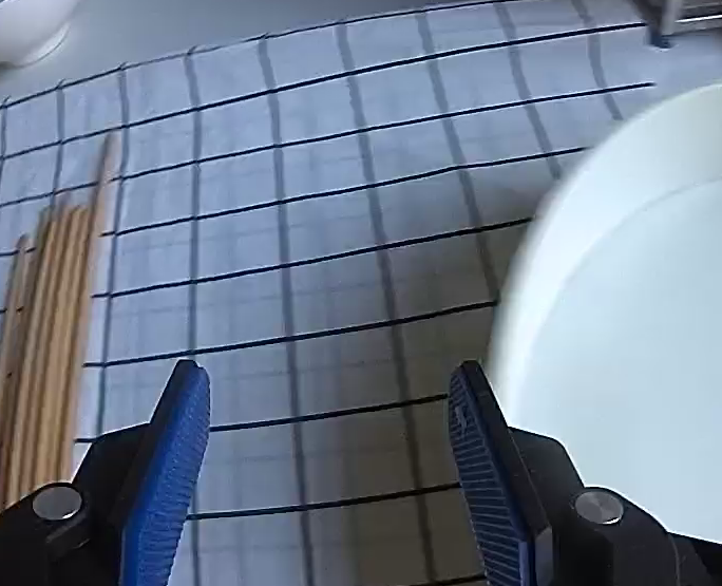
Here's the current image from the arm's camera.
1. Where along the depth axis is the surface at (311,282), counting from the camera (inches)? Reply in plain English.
The surface at (311,282) sits 12.1 inches from the camera.
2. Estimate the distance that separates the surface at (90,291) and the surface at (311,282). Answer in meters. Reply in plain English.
Going straight from the surface at (90,291) to the surface at (311,282) covers 0.119 meters.
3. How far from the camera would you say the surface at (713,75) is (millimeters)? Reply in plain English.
The camera sees the surface at (713,75) at a depth of 338 millimeters.
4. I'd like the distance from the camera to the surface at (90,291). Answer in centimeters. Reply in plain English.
The depth of the surface at (90,291) is 31.9 centimeters.
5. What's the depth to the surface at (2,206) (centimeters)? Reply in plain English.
From where the picture was taken, the surface at (2,206) is about 36.1 centimeters away.
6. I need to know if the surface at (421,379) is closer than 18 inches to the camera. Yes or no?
yes
